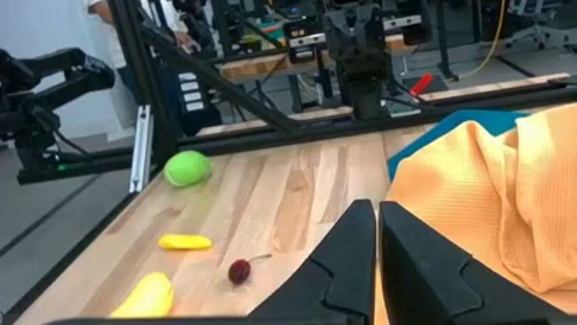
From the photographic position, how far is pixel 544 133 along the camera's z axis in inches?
16.11

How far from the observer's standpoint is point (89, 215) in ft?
2.44

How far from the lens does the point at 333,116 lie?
80.5 cm

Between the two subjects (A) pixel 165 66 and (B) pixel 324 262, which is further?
(A) pixel 165 66

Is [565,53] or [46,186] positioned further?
[565,53]

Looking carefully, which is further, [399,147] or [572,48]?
[572,48]

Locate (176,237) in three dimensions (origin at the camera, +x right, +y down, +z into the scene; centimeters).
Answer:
(-12.2, 8.3, 52.8)

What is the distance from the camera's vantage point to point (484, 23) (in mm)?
4218

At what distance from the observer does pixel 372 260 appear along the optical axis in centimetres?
7.4

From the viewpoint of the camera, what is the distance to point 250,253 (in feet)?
1.59

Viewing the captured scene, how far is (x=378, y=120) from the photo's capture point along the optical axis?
742mm

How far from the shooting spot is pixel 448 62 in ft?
13.99

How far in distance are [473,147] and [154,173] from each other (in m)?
0.55

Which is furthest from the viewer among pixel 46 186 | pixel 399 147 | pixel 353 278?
pixel 46 186

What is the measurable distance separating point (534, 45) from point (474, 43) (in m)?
0.64

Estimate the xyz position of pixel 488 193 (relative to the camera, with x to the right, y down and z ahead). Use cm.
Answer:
(16.9, 2.6, 36.7)

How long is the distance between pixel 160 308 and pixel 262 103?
423mm

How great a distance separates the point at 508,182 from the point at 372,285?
1.129 feet

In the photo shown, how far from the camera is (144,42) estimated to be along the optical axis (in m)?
0.75

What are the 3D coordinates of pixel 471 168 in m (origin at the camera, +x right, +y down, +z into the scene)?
(0.160, 0.005, 0.382)

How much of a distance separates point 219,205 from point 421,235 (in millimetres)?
540

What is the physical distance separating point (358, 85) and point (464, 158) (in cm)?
37.1

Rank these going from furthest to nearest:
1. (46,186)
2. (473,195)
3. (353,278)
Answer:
(46,186), (473,195), (353,278)
